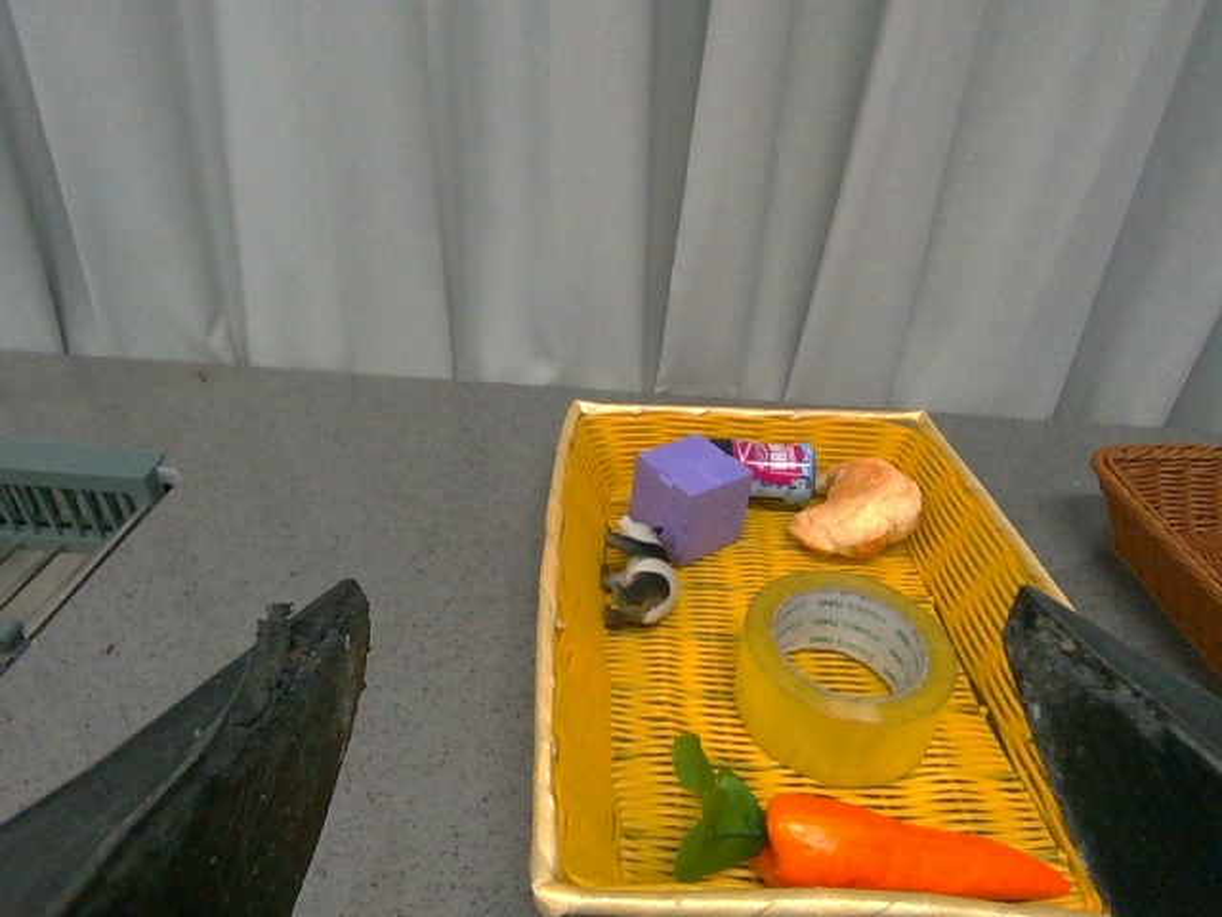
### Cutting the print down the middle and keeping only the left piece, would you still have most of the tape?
no

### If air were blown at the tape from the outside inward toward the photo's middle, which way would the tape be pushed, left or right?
left

